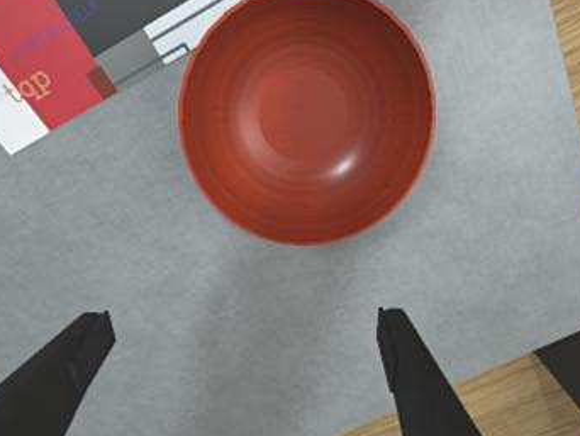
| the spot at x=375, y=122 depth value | 380 mm. |
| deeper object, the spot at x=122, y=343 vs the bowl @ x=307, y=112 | The spot at x=122, y=343. |
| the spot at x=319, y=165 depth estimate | 402 mm. |
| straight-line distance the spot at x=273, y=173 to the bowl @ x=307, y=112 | 63 mm. |
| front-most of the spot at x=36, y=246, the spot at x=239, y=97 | The spot at x=239, y=97. |
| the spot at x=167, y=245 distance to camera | 436 mm. |
